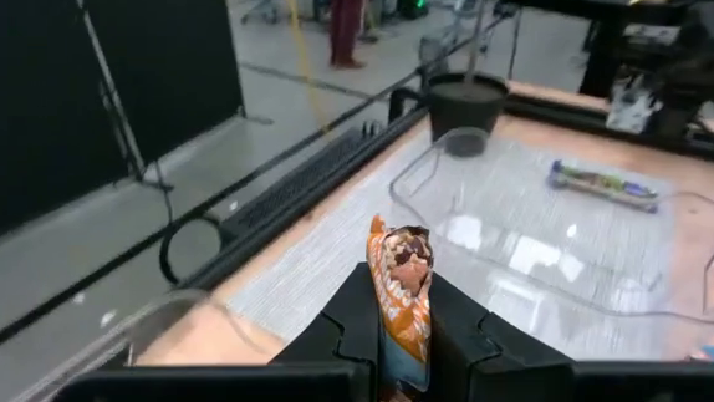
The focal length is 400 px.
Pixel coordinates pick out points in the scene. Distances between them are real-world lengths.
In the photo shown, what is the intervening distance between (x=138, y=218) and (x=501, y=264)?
1.842 meters

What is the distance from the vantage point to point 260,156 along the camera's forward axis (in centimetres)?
234.9

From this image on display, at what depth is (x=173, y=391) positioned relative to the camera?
3.5 cm

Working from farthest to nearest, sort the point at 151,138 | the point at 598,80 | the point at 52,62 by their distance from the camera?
the point at 151,138 → the point at 52,62 → the point at 598,80

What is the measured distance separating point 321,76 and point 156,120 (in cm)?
161.1

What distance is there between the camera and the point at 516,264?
0.439 meters

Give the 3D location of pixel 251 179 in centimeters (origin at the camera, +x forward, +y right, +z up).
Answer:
(205.3, -54.0, 10.8)

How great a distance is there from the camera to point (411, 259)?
8.1 centimetres

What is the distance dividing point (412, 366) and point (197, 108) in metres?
2.551

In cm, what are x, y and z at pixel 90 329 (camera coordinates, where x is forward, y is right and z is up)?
(136.9, -93.1, -44.7)

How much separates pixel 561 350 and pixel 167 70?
227.9cm

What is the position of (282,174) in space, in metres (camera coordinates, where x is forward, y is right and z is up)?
(2.187, -0.404, 0.142)

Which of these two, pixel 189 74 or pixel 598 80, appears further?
pixel 189 74

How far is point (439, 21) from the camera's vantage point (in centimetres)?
439.3

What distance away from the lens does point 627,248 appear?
459mm

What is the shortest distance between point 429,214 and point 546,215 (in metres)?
0.146

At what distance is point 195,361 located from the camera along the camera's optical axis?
1.125 feet

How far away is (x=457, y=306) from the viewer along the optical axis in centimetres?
7.7

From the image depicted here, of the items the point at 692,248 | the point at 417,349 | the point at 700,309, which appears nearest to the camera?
the point at 417,349

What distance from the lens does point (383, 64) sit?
3659mm

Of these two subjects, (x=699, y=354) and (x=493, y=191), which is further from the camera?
(x=493, y=191)

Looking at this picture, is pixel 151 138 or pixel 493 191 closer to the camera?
pixel 493 191

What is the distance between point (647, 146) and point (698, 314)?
355 millimetres
